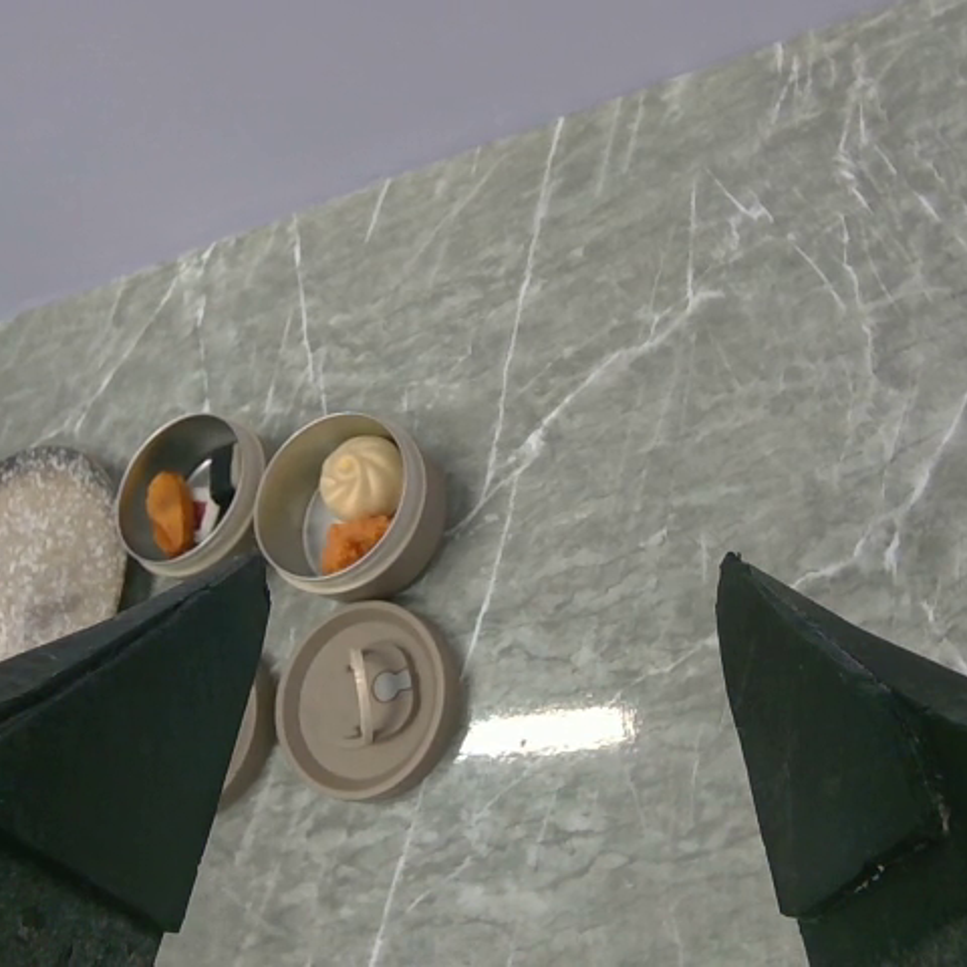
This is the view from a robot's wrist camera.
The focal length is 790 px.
**Question:** Tell me whether the round tan lid at 367,700 is left or right of the end effector.
**Answer:** left

**Question:** How far should the end effector advance along its axis to be level with the round tan lid at 367,700? Report lengths in cm. Leave out the unit.
**Answer:** 10.4

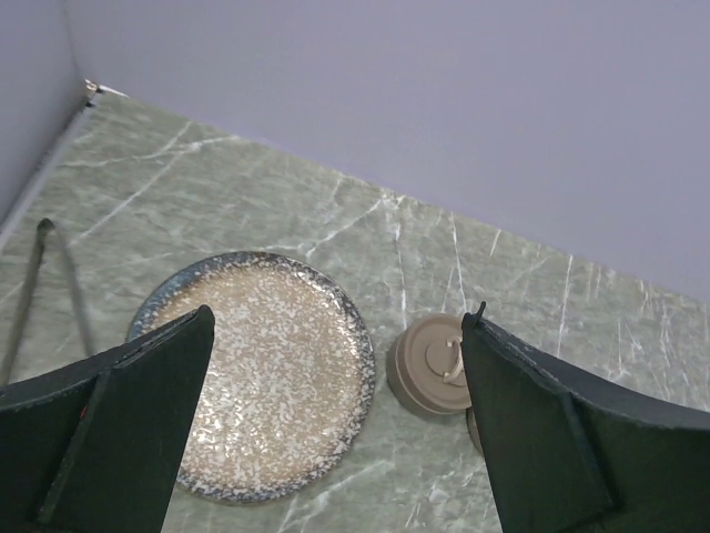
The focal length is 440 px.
**Question:** Tell me whether the round tan lid at 425,365 is left or right of the end effector.
**Answer:** right

**Question:** How far should the end effector advance along its axis to be level with the round tan lid at 425,365? Report lengths in cm. Leave out the unit.
**Answer:** 15.4

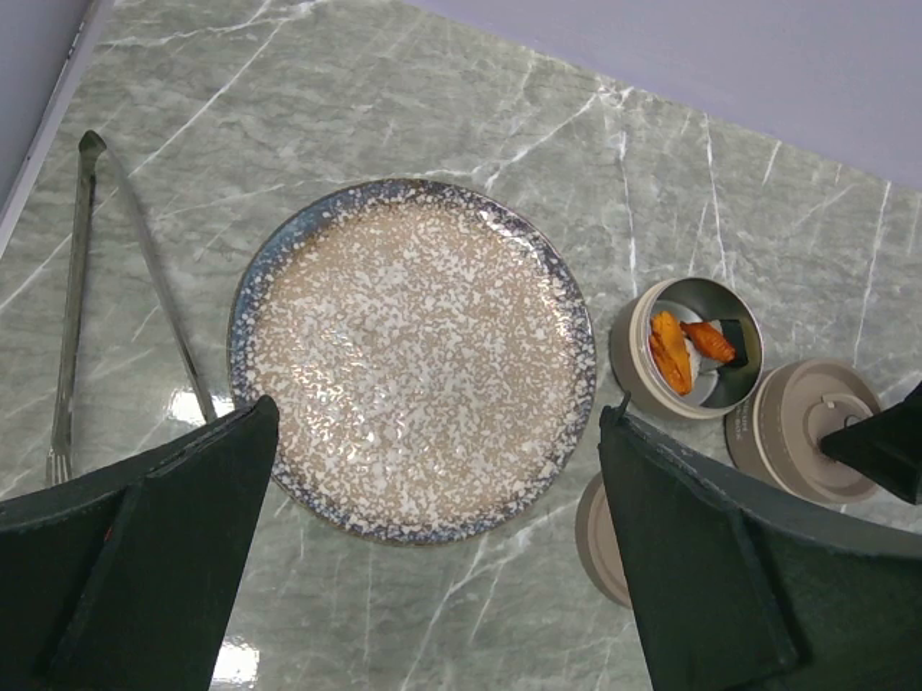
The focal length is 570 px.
**Question:** Tell me whether the lid at 597,540 is left or right of the end effector.
**Answer:** right

**Question:** How far should the end effector advance along its axis to be level with the speckled plate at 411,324? Report lengths in cm. Leave out the unit.
**Answer:** 20.4

